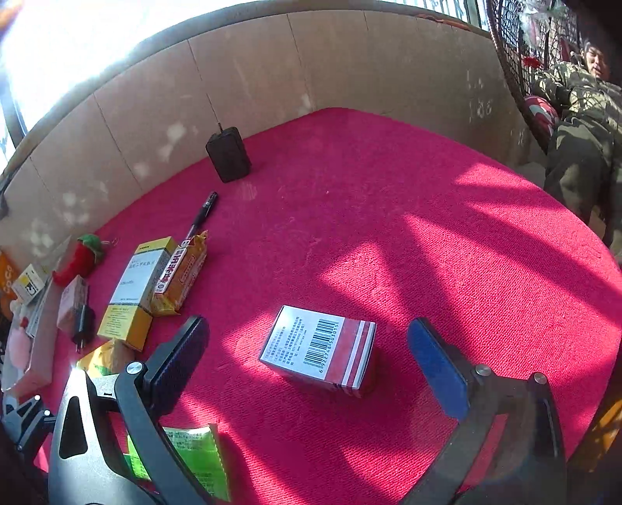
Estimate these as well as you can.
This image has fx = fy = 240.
Query: Would you say the spot at pixel x=389, y=389 sits under 20 centimetres away from the camera? Reply YES or NO.
Result: YES
Query: Which is further off, the spot at pixel x=198, y=443 or the spot at pixel x=105, y=260?
Result: The spot at pixel x=105, y=260
Query: Is the spot at pixel x=181, y=311 nearer to the camera than the spot at pixel x=361, y=185, or the other way round?
Result: The spot at pixel x=181, y=311
Query: Compare the spot at pixel x=295, y=197 with the spot at pixel x=376, y=286: which one is closer to the camera?
Result: The spot at pixel x=376, y=286
